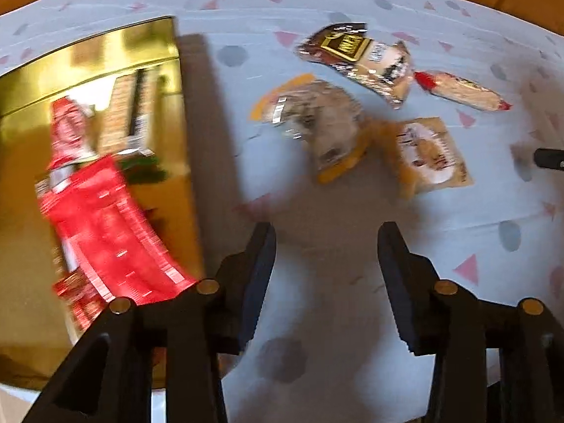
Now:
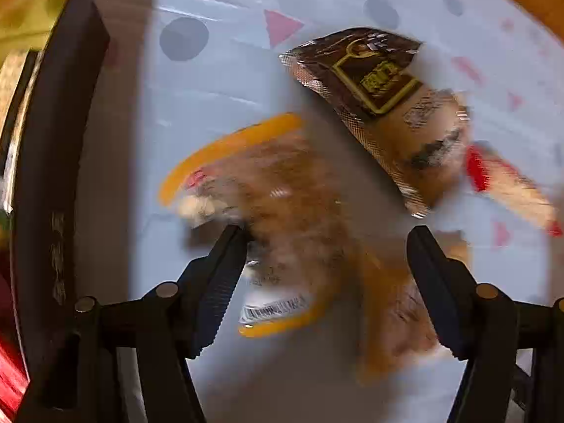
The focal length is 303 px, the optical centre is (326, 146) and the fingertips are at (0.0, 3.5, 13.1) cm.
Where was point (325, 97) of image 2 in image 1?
[323, 62]
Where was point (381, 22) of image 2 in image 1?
[340, 21]
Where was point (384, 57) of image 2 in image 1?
[347, 34]
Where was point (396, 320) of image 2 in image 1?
[407, 147]
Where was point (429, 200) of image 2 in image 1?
[400, 97]
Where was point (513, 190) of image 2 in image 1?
[457, 85]
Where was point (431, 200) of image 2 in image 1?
[401, 97]
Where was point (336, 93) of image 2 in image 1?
[328, 58]
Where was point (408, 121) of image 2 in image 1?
[371, 59]
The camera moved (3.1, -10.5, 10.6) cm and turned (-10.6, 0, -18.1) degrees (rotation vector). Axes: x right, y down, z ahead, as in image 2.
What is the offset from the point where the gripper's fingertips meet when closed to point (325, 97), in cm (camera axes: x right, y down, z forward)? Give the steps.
Same point in image 1: (323, 62)
Lens distortion: small
Corrected for the turn = (323, 62) rotated by (10.6, 0, 18.1) degrees = (360, 2)
Disparity in y = 2 − 97 = -95 px
Pixels from centre = 2 − 146 = -144 px
Depth = (focal length × move down − pixels from centre × move ahead) / disparity = (303 × (-10.5) − (-144) × 10.6) / (-95) = (-3181.5 − (-1526.4)) / (-95) = -1655.1 / (-95) = 17.4 cm
Right of the camera = (x − centre x) × depth / focal length = (325 − 326) × 17.4 / 303 = -0.1 cm
Down from the camera = (y − centre y) × depth / focal length = (97 − 146) × 17.4 / 303 = -2.8 cm
Offset = (right, down, depth) − fingertips = (-0.1, -2.8, 17.4) − (0.0, 3.5, 13.1) = (-0.1, -6.3, 4.3) cm
Between the fingers? no
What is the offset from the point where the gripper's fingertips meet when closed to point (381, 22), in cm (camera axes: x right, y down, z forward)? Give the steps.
Same point in image 1: (340, 21)
Lens distortion: small
Corrected for the turn = (340, 21) rotated by (10.6, 0, 18.1) degrees = (393, -38)
Disparity in y = -38 − 22 = -60 px
Pixels from centre = -38 − 146 = -184 px
Depth = (focal length × move down − pixels from centre × move ahead) / disparity = (303 × (-10.5) − (-184) × 10.6) / (-60) = (-3181.5 − (-1950.4)) / (-60) = -1231.1 / (-60) = 20.5 cm
Right of the camera ≈ 4.0 cm
Down from the camera ≈ -9.0 cm
Offset = (right, down, depth) − fingertips = (4.0, -9.0, 20.5) − (0.0, 3.5, 13.1) = (4.0, -12.5, 7.4) cm
Between the fingers? no
